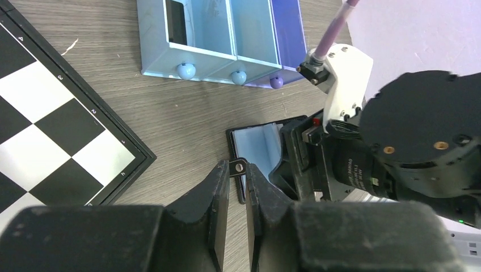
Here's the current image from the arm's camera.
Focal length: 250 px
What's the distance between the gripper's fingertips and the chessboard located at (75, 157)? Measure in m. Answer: approx. 0.139 m
